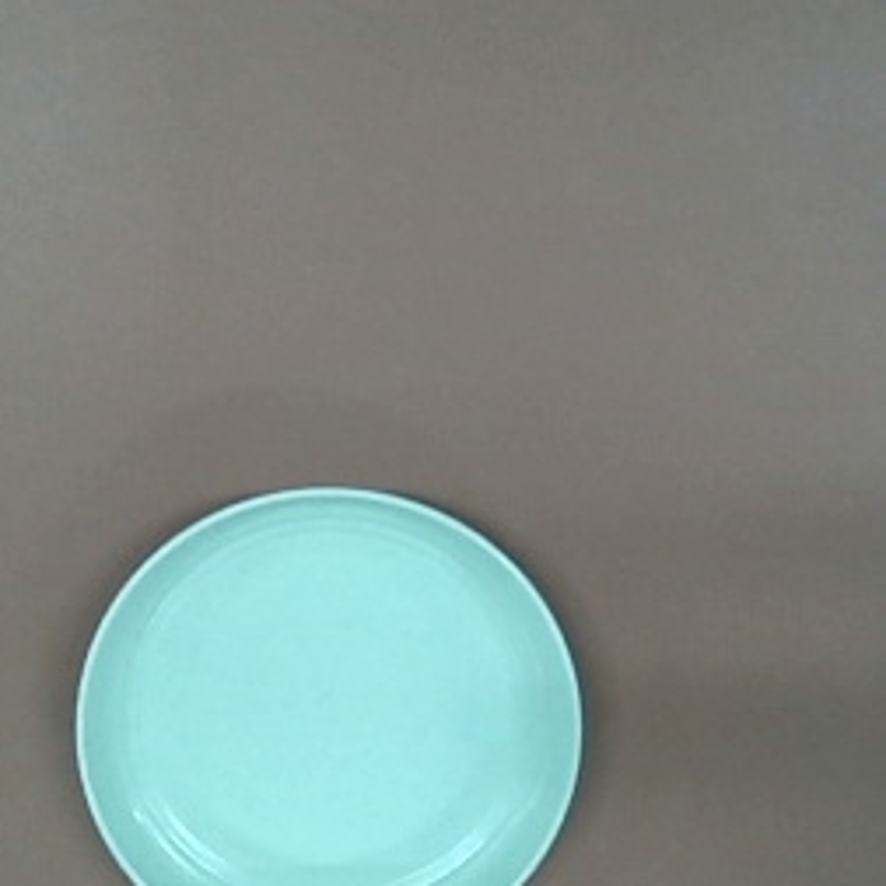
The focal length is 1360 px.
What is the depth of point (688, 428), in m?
0.538
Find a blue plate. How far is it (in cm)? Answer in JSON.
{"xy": [334, 723], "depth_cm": 55.2}
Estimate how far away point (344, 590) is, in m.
0.543
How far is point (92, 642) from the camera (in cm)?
52.6
